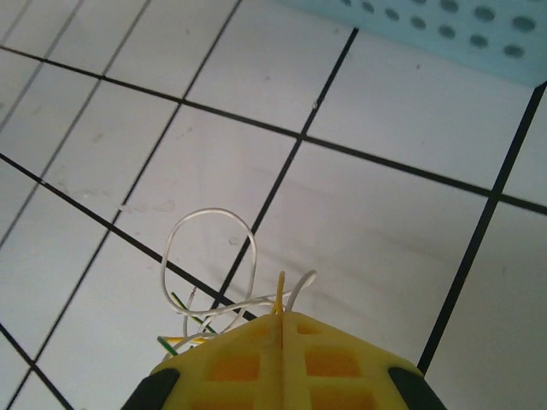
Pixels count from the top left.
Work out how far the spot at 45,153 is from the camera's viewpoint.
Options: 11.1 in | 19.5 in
11.1 in
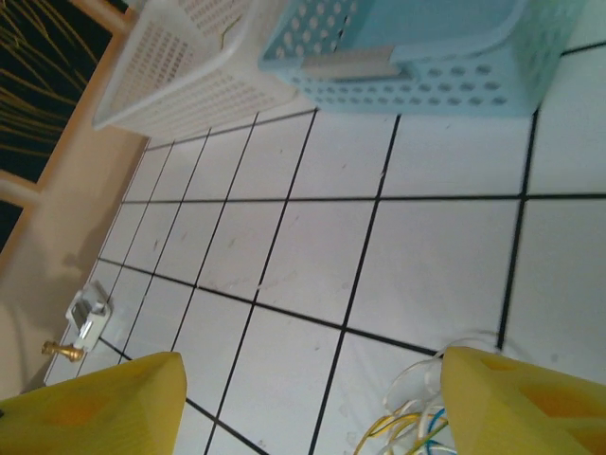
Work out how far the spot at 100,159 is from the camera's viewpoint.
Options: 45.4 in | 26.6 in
26.6 in
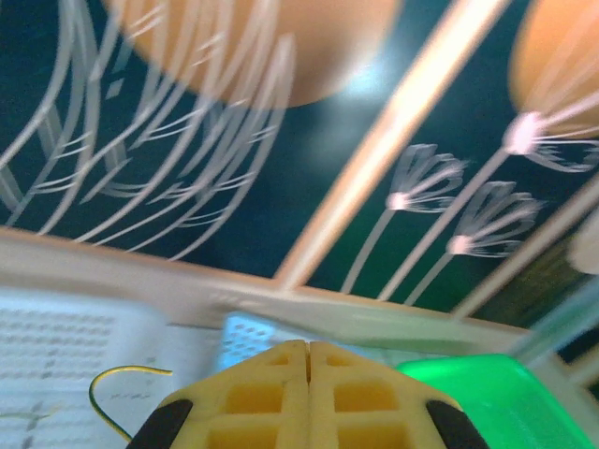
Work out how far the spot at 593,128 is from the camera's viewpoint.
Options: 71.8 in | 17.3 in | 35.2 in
17.3 in
